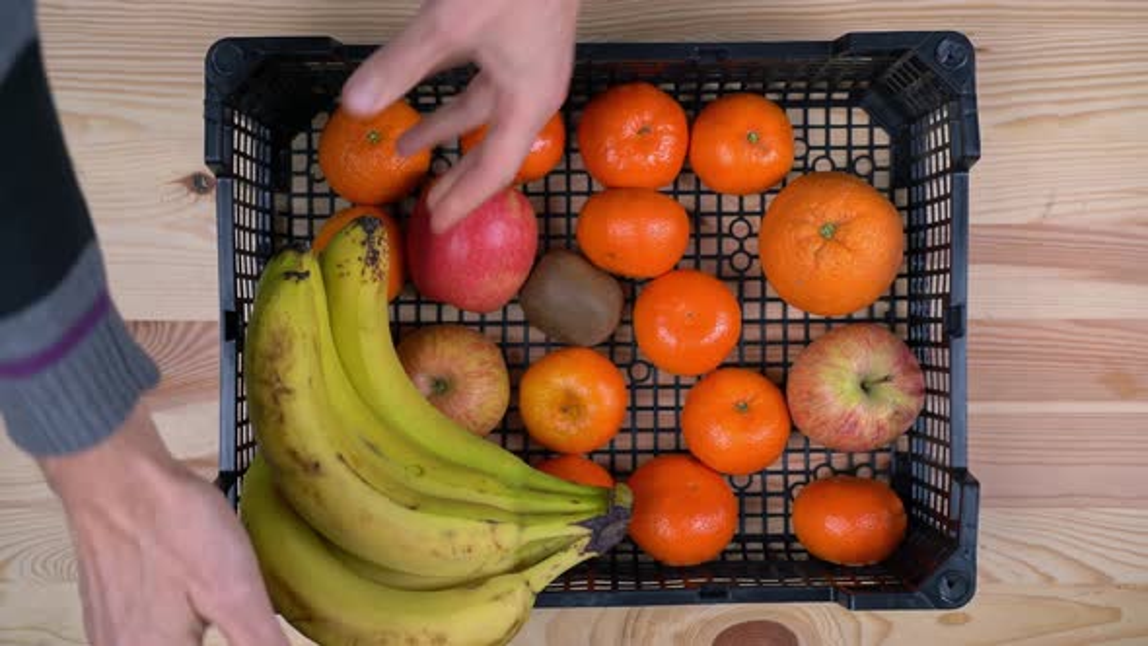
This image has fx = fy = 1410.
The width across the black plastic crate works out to 17 in.
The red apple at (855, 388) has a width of 3 in.
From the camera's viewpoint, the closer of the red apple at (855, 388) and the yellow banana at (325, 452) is the yellow banana.
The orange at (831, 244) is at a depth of 29 in.
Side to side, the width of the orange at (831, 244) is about 3 in.
